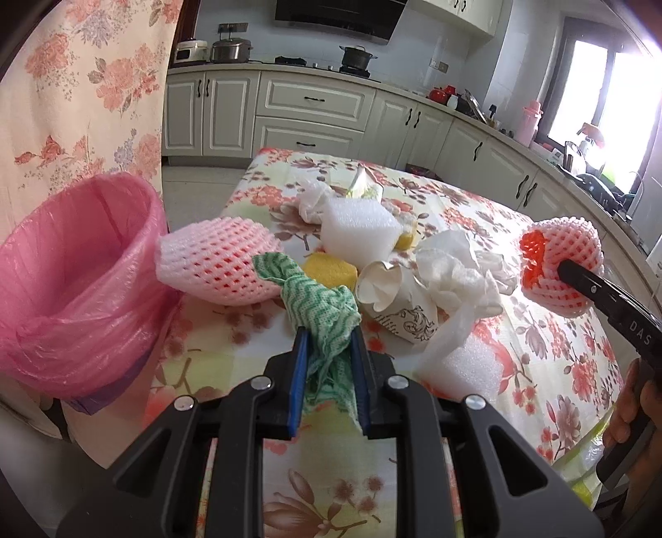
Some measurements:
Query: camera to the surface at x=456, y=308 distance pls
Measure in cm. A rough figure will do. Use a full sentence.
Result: The camera sees the surface at x=456, y=308 at a depth of 19 cm.
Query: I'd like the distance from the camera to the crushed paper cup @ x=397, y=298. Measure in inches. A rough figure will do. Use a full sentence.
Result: In this image, the depth of the crushed paper cup @ x=397, y=298 is roughly 8 in.
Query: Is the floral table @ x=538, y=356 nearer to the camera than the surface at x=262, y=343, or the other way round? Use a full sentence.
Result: The surface at x=262, y=343 and the floral table @ x=538, y=356 differ in depth, and the closer of them is the surface at x=262, y=343.
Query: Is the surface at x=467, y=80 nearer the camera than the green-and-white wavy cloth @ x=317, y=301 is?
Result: no
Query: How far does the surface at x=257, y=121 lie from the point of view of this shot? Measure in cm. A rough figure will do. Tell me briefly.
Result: The depth of the surface at x=257, y=121 is 142 cm.
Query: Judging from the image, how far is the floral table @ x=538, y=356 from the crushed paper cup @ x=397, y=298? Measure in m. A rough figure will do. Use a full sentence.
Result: The straight-line distance between the floral table @ x=538, y=356 and the crushed paper cup @ x=397, y=298 is 0.24 m.
